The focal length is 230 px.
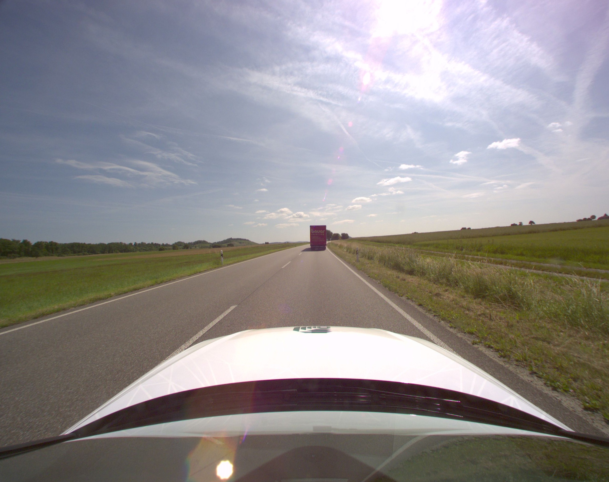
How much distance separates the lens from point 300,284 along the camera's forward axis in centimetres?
799

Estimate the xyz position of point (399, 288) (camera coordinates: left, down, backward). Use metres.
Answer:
(-2.77, 1.46, -6.94)

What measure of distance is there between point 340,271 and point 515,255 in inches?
435

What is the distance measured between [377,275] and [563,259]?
31.7 feet

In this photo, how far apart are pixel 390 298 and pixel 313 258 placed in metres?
14.1

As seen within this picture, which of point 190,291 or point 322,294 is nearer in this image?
point 322,294

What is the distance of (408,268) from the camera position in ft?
32.8

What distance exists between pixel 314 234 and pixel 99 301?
29.5 meters

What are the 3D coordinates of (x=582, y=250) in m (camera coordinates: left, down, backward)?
(-13.06, 0.52, -10.86)

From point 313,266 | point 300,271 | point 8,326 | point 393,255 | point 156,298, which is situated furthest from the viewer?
point 313,266

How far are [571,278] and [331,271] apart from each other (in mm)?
8279

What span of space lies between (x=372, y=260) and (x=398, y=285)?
31.5 feet

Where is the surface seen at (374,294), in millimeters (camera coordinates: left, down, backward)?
(-1847, 1514, -6432)

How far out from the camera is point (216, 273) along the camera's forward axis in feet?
38.0

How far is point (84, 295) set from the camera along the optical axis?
27.0 ft

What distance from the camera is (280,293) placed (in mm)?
6700

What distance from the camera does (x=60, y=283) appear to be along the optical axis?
1636 centimetres

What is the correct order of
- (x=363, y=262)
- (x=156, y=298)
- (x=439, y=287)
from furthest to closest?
(x=363, y=262) > (x=439, y=287) > (x=156, y=298)

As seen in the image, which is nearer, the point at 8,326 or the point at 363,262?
the point at 8,326

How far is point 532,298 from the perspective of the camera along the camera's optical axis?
4.86m

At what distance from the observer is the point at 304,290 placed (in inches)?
280

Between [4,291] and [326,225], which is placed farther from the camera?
[326,225]

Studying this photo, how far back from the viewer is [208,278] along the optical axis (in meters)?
9.93
